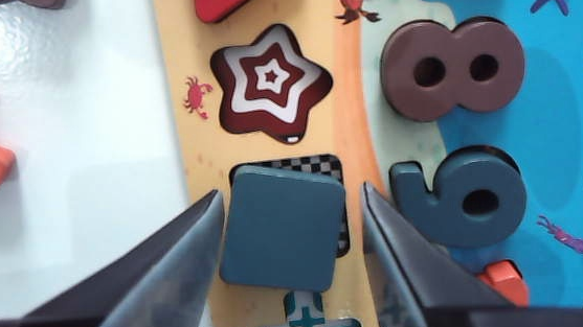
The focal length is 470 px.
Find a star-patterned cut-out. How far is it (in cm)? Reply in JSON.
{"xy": [274, 107], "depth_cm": 14.7}
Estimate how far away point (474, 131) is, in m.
0.146
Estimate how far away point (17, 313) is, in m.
0.148
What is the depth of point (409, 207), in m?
0.143
